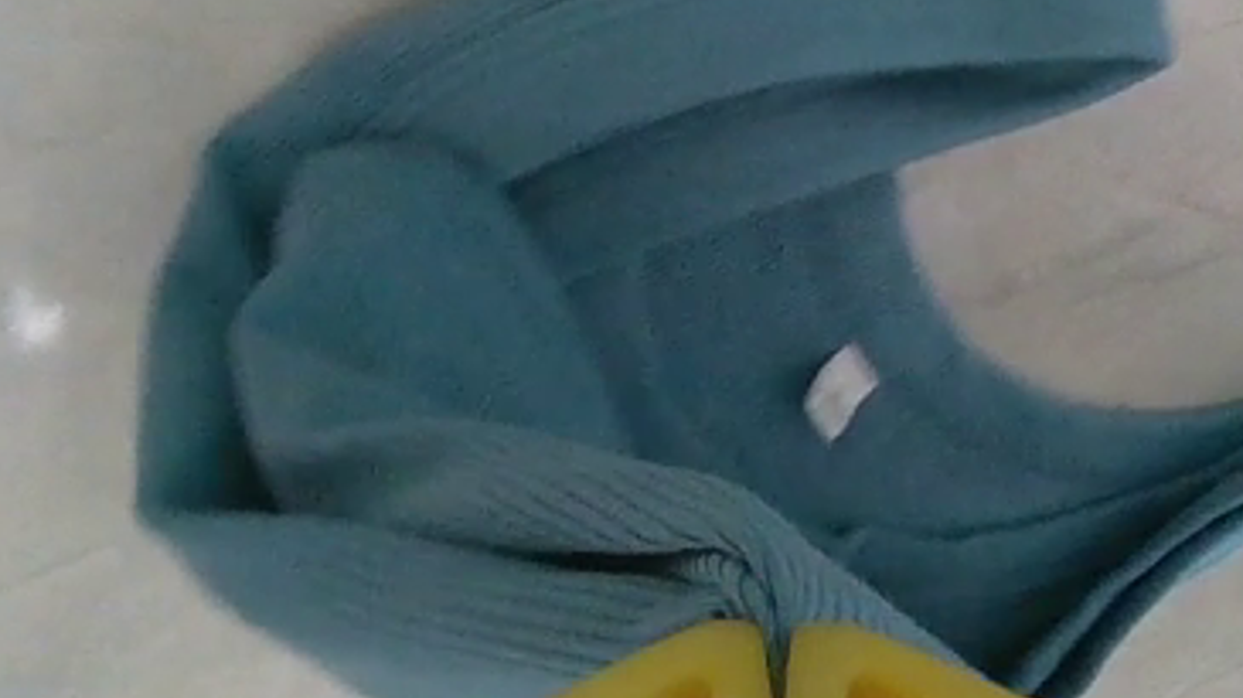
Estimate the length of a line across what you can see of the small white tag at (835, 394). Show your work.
True span ≈ 1.6 cm
Endpoints: (812, 426), (863, 358)
Span in the image = √((863 - 812)² + (426 - 358)²) = 85 px
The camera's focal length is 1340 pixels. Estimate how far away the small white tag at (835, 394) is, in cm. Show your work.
Depth = focal length × true span / span in the image = 1340 × 1.6 / 85 = 25.2 cm
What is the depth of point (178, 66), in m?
0.192
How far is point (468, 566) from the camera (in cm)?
12.5
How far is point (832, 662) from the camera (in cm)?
8.3
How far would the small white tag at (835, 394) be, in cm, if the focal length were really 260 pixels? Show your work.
Depth = focal length × true span / span in the image = 260 × 1.6 / 85 = 4.9 cm
